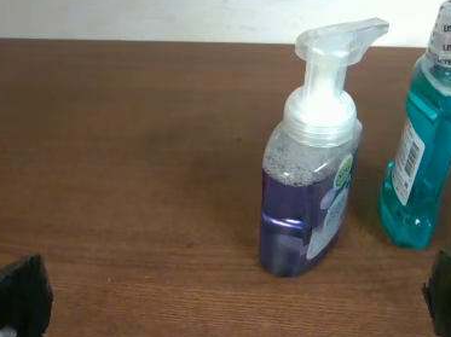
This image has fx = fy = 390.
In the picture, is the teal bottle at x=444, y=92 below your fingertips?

no

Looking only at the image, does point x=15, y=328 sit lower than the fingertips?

yes

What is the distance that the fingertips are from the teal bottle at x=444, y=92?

19.1 cm

